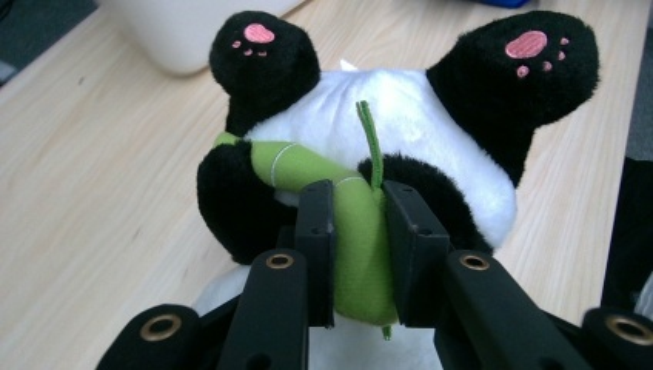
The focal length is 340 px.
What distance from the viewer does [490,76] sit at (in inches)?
4.78

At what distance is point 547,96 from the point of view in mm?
115

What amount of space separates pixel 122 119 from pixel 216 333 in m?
0.347

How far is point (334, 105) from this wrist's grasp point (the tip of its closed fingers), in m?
0.037

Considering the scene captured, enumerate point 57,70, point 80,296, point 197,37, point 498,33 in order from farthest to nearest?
point 57,70 > point 197,37 > point 80,296 > point 498,33

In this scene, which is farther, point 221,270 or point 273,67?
point 221,270

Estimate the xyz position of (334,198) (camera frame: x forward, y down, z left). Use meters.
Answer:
(0.099, 0.004, -0.002)

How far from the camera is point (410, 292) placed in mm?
78

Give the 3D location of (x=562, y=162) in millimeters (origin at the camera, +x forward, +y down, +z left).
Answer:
(289, -20, -206)

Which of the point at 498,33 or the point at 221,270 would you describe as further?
the point at 221,270

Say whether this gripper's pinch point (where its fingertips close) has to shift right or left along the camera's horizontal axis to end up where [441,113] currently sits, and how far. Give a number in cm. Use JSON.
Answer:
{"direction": "right", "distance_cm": 3.2}

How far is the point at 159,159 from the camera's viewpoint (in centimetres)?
31.6

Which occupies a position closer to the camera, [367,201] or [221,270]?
[367,201]

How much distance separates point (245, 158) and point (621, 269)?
417 mm

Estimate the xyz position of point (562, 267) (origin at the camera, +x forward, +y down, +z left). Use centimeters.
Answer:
(25.1, 6.2, -17.9)

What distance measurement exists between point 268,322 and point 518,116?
102mm

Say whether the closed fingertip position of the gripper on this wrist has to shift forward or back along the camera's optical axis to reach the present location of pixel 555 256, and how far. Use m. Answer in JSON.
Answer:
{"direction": "forward", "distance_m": 0.141}

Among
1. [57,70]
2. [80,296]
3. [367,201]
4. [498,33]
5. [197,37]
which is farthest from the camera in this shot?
[57,70]

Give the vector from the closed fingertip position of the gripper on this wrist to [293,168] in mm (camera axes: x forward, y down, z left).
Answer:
(-7, -13, 20)

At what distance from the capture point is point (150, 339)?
5.3 cm

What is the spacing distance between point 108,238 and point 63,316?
65 mm

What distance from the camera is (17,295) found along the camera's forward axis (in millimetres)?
266

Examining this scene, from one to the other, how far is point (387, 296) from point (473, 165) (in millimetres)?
56

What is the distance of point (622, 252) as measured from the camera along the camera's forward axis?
1.147 feet

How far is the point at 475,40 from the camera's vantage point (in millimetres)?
119

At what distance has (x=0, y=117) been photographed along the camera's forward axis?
35.2 centimetres

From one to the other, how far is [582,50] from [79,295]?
0.347m
